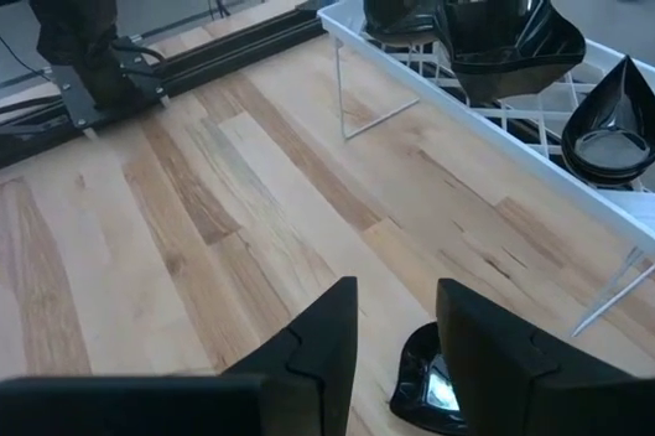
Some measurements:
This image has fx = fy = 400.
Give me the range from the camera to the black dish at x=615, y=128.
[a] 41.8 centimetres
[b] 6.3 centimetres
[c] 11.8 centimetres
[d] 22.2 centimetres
[d]
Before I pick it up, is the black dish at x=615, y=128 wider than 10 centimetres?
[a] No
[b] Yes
[a]
